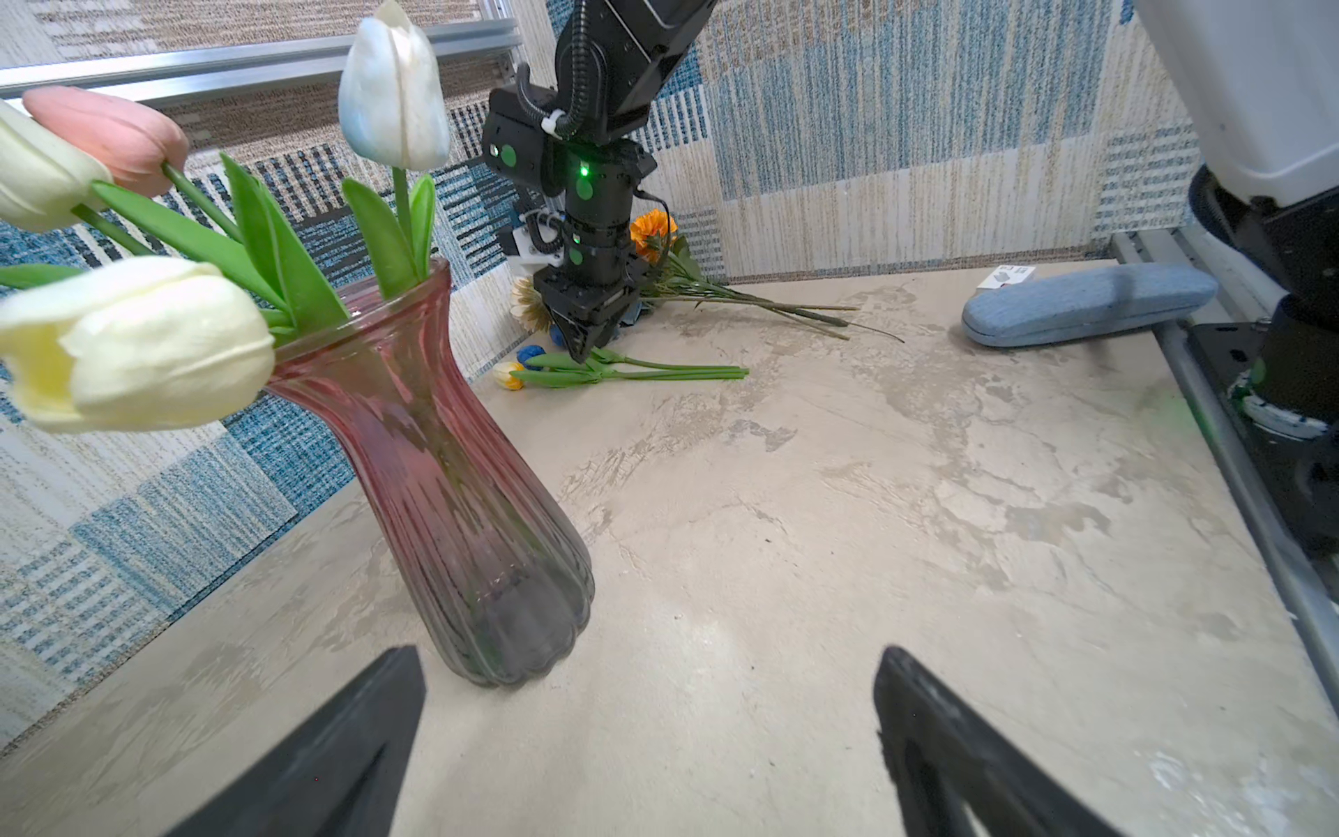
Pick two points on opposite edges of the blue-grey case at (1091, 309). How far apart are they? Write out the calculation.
True size ≈ 5.4 cm
Endpoints: (1084, 270), (1096, 336)
Size in the image = √((1096 − 1084)² + (336 − 270)²) = 67 px
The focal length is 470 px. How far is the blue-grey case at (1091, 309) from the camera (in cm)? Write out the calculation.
Distance from the camera = focal length × true size / size in the image = 470 × 5.4 / 67 = 37.9 cm
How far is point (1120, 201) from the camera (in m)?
0.49
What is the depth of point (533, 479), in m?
0.27
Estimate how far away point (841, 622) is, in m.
0.26
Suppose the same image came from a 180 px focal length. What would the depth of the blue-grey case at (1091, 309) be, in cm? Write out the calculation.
Distance from the camera = focal length × true size / size in the image = 180 × 5.4 / 67 = 14.5 cm
